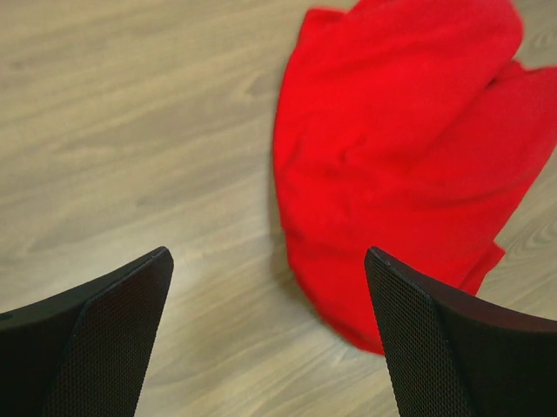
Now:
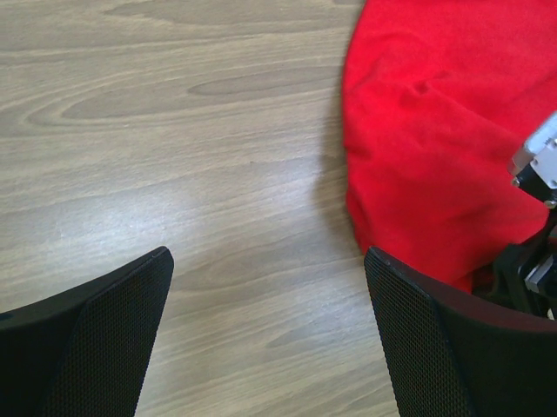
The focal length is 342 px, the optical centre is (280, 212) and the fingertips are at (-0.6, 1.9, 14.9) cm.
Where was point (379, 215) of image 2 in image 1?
[318, 284]
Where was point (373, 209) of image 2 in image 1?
[313, 280]
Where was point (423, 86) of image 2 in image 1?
[343, 155]
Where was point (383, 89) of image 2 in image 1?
[308, 165]
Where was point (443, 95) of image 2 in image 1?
[362, 161]
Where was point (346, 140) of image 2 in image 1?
[283, 218]
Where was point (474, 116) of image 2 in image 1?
[390, 177]
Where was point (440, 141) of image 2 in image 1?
[364, 204]
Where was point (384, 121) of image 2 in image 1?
[312, 194]
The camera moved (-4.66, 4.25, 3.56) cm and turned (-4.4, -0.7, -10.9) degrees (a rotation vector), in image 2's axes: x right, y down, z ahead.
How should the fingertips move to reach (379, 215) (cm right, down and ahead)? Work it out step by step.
Match in image 1: (318, 284)
Lens distortion: small
With the camera's turn undone = (318, 284) rotated by (4.4, 0.7, 10.9) degrees = (310, 263)
Disparity in x = 310 - 379 = -69 px
Pixels from centre = 310 - 280 = 30 px
Depth = (focal length * move right - pixels from centre * move ahead) / disparity = (342 * (-4.66) - 30 * 3.56) / (-69) = (-1593.72 - 106.8) / (-69) = -1700.52 / (-69) = 24.6 cm
Right of the camera = (x - centre x) * depth / focal length = (379 - 280) * 24.6 / 342 = 7.1 cm
Down from the camera = (y - centre y) * depth / focal length = (215 - 212) * 24.6 / 342 = 0.2 cm
Offset = (right, down, depth) - fingertips = (7.1, 0.2, 24.6) - (-0.6, 1.9, 14.9) = (7.7, -1.7, 9.7) cm
Between the fingers? no
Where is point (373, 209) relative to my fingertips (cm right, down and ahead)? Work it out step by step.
Match in image 1: (313, 280)
Lens distortion: small
With the camera's turn undone = (313, 280) rotated by (4.4, 0.7, 10.9) degrees = (306, 259)
Disparity in x = 306 - 373 = -67 px
Pixels from centre = 306 - 280 = 26 px
Depth = (focal length * move right - pixels from centre * move ahead) / disparity = (342 * (-4.66) - 26 * 3.56) / (-67) = (-1593.72 - 92.56) / (-67) = -1686.28 / (-67) = 25.2 cm
Right of the camera = (x - centre x) * depth / focal length = (373 - 280) * 25.2 / 342 = 6.9 cm
Down from the camera = (y - centre y) * depth / focal length = (209 - 212) * 25.2 / 342 = -0.2 cm
Offset = (right, down, depth) - fingertips = (6.9, -0.2, 25.2) - (-0.6, 1.9, 14.9) = (7.5, -2.1, 10.3) cm
Between the fingers? no
